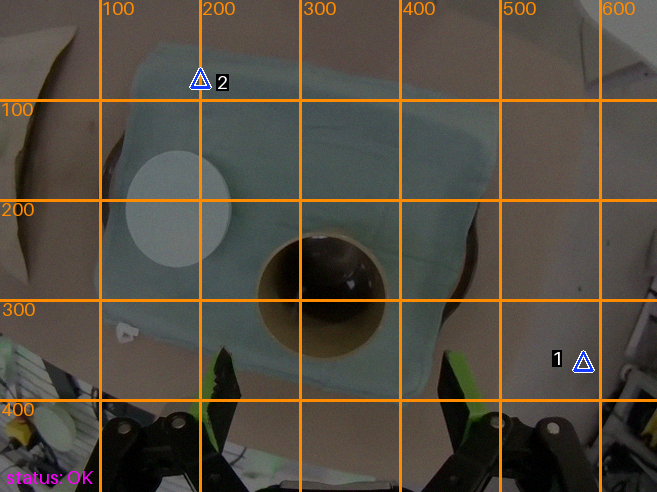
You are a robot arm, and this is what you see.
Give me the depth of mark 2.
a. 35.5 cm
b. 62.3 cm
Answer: a
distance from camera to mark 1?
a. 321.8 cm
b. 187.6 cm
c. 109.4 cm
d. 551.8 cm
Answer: c
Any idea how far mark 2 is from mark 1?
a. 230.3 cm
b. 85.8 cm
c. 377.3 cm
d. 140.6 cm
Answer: d
